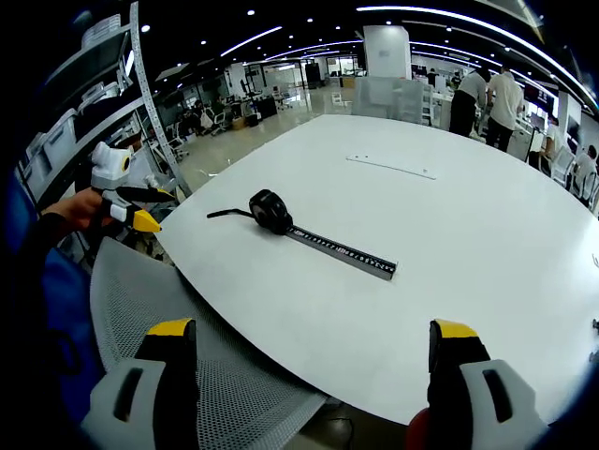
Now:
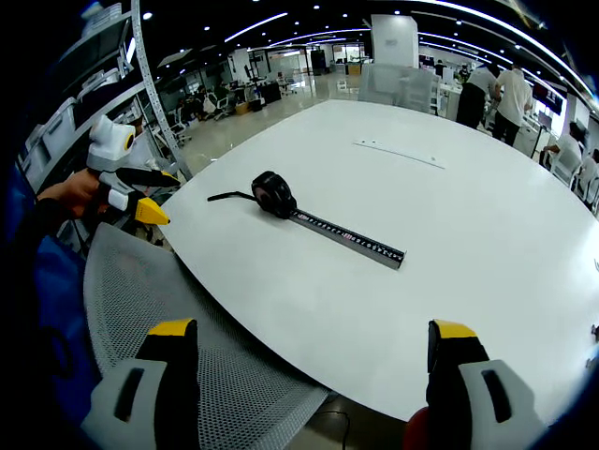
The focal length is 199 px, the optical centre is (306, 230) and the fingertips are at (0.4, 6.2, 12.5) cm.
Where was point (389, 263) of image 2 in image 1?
[382, 275]
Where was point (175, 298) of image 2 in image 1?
[177, 309]
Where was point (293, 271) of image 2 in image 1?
[290, 284]
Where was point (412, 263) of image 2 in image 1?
[404, 275]
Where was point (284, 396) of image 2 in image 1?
[283, 400]
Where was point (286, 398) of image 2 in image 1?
[285, 403]
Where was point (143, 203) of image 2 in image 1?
[139, 214]
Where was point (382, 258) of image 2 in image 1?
[375, 270]
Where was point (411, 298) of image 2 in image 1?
[405, 307]
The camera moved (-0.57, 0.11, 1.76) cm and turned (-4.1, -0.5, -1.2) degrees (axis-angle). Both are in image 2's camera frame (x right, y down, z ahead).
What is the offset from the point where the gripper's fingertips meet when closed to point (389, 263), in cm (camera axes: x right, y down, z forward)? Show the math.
Same point in image 1: (382, 275)
Lens distortion: small
Corrected for the turn = (382, 275) rotated by (4.1, 0.5, 1.2) degrees = (382, 262)
Disparity in x = 382 − 389 = -7 px, too small to triangulate
Depth ≈ 29.1 cm
Right of the camera ≈ 13.1 cm
Down from the camera ≈ 5.2 cm
From the fingertips = (right, down, depth) − fingertips = (13.1, 5.2, 29.1) − (0.4, 6.2, 12.5) = (12.7, -1.0, 16.6) cm
If I closed now, would that point be between the fingertips? no
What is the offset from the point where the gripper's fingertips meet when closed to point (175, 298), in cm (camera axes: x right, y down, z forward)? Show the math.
Same point in image 1: (177, 309)
Lens distortion: too large to triangulate
Depth ≈ 26.0 cm
Right of the camera ≈ -21.5 cm
Down from the camera ≈ 11.1 cm
From the fingertips = (right, down, depth) − fingertips = (-21.5, 11.1, 26.0) − (0.4, 6.2, 12.5) = (-21.9, 4.9, 13.5) cm
If I closed now, would that point be between the fingertips? no
